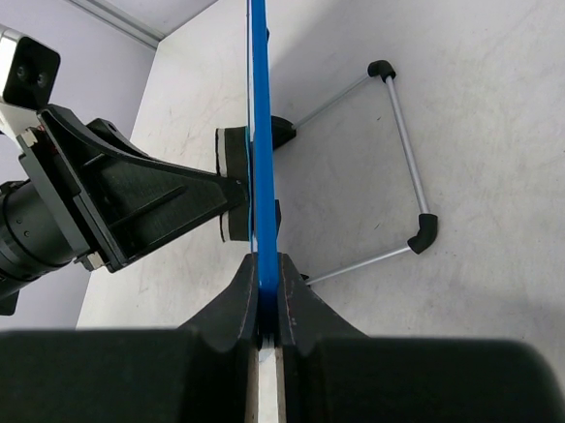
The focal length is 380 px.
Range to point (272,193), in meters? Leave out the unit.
0.120
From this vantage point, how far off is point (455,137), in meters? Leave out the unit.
0.242
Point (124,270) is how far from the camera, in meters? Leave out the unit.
0.589
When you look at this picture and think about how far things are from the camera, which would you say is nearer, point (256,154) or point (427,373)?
point (427,373)
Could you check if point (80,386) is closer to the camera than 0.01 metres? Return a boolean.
false
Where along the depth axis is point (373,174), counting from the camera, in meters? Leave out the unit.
0.279
